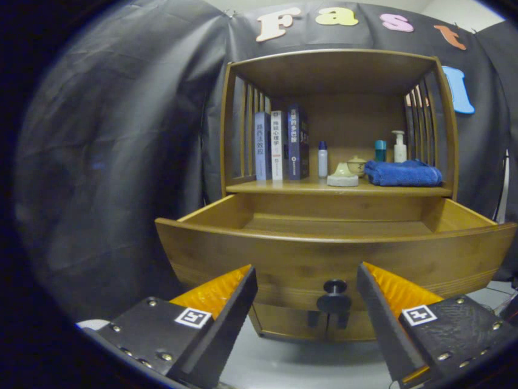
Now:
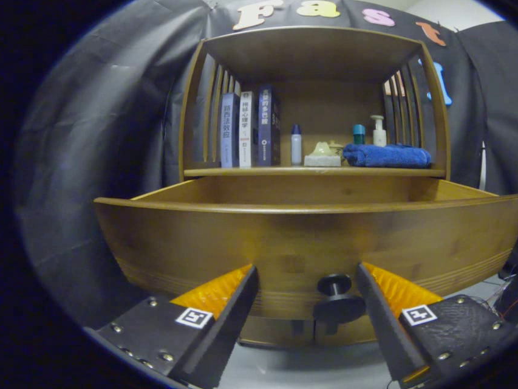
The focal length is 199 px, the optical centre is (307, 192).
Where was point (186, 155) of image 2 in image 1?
[226, 169]
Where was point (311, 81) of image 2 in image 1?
[336, 95]
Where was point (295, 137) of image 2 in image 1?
[321, 153]
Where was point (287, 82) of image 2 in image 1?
[313, 97]
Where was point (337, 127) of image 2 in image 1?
[361, 140]
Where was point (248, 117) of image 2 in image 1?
[279, 135]
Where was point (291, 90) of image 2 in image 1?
[317, 105]
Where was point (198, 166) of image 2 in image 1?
[237, 181]
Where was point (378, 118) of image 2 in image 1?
[398, 133]
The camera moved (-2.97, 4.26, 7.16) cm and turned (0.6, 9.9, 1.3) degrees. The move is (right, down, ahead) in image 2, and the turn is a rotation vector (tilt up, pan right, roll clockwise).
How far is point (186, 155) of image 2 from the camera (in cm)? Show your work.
In image 1: (226, 169)
Lens distortion: too large to triangulate
Depth ≈ 34.2 cm
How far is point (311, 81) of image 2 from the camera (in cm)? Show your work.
In image 1: (336, 95)
Lens distortion: too large to triangulate
Depth ≈ 62.1 cm
